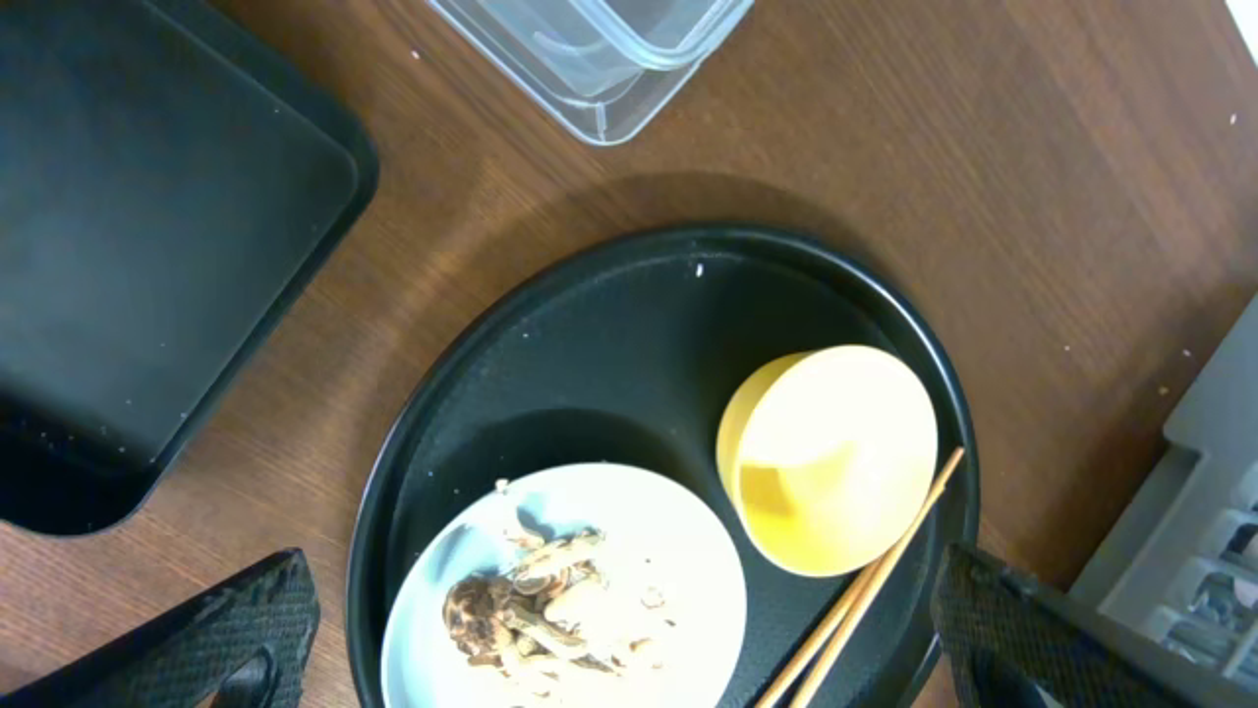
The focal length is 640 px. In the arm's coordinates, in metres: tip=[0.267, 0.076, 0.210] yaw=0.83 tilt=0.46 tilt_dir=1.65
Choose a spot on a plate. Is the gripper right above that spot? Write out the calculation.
Plate: pixel (604, 498)
Where the gripper would land: (481, 370)
Offset right in the picture: about 0.060 m
Offset up in the picture: about -0.069 m
Picture right, in the arm's axes = (cos(yaw), sin(yaw)) = (cos(0.83), sin(0.83)) = (0.675, 0.738)
Picture up, in the arm's axes = (-sin(yaw), cos(yaw)) = (-0.738, 0.675)
Move = offset right * picture right + offset up * picture up = 0.060 * (0.675, 0.738) + (-0.069) * (-0.738, 0.675) = (0.091, -0.002) m
Goal = tip + move = (0.267, 0.076) + (0.091, -0.002) = (0.358, 0.074) m
Distance to move = sqrt(0.091^2 + (-0.002)^2) = 0.091 m
Lined up (within 0.02 m)? 0.091 >= 0.02, so no
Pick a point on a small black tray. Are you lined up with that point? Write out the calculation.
Small black tray: pixel (596, 370)
Where the gripper would land: (481, 370)
Offset right in the picture: about 0.057 m
Offset up in the picture: about -0.003 m
Picture right, in the arm's axes = (cos(yaw), sin(yaw)) = (cos(0.83), sin(0.83)) = (0.675, 0.738)
Picture up, in the arm's axes = (-sin(yaw), cos(yaw)) = (-0.738, 0.675)
Move = offset right * picture right + offset up * picture up = 0.057 * (0.675, 0.738) + (-0.003) * (-0.738, 0.675) = (0.041, 0.040) m
Goal = tip + move = (0.267, 0.076) + (0.041, 0.040) = (0.308, 0.116) m
Distance to move = sqrt(0.041^2 + 0.040^2) = 0.057 m
Lined up (within 0.02 m)? 0.057 >= 0.02, so no
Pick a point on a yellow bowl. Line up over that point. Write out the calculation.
Yellow bowl: pixel (828, 439)
Where the gripper would land: (481, 370)
Offset right in the picture: about 0.196 m
Offset up in the picture: about -0.048 m
Picture right, in the arm's axes = (cos(yaw), sin(yaw)) = (cos(0.83), sin(0.83)) = (0.675, 0.738)
Picture up, in the arm's axes = (-sin(yaw), cos(yaw)) = (-0.738, 0.675)
Move = offset right * picture right + offset up * picture up = 0.196 * (0.675, 0.738) + (-0.048) * (-0.738, 0.675) = (0.168, 0.112) m
Goal = tip + move = (0.267, 0.076) + (0.168, 0.112) = (0.435, 0.188) m
Distance to move = sqrt(0.168^2 + 0.112^2) = 0.202 m
Lined up to begin with (within 0.02 m)? 0.202 >= 0.02, so no
